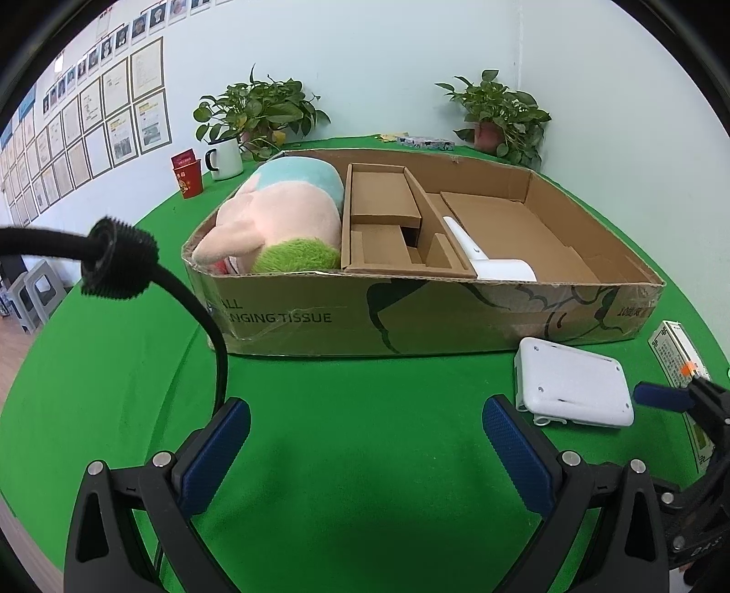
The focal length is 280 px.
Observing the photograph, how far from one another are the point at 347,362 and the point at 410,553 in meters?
0.13

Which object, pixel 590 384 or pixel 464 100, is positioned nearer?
pixel 590 384

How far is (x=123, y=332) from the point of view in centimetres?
20.8

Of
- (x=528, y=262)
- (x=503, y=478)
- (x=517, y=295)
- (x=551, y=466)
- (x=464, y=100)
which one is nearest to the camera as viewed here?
(x=551, y=466)

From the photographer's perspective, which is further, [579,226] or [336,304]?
[579,226]

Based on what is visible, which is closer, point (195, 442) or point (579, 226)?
point (195, 442)

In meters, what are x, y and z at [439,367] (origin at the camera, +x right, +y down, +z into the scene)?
(0.052, 0.036, 0.192)

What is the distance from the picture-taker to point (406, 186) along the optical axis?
307 millimetres

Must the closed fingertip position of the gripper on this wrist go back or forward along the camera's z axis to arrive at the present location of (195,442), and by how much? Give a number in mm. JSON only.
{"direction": "back", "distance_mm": 59}

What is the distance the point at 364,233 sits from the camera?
0.25 meters

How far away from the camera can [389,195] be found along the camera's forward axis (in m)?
0.29

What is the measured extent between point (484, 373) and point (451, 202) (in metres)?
0.32

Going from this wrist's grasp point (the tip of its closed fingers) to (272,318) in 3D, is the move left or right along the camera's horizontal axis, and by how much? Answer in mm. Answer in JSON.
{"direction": "left", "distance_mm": 56}

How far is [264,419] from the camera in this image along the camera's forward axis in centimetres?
16.0

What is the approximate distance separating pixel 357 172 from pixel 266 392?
298mm

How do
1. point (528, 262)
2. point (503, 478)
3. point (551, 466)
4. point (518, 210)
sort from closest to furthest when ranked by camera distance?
point (551, 466)
point (503, 478)
point (528, 262)
point (518, 210)

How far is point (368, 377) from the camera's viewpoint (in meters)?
0.19

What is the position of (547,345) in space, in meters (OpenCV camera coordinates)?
(0.134, 0.021, 0.175)

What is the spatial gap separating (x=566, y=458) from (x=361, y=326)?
0.13m

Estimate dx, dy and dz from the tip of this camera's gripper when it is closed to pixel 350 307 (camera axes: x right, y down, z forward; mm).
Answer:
(-8, -40, 29)

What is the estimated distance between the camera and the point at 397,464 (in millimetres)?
142

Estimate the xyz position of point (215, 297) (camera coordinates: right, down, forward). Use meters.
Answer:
(-0.090, -0.012, 0.152)

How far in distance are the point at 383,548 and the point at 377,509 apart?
23mm

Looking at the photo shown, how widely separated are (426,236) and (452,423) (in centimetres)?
16.5

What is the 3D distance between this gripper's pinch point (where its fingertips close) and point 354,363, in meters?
0.06

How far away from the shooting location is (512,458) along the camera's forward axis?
0.263 feet

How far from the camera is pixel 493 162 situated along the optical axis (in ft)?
1.31
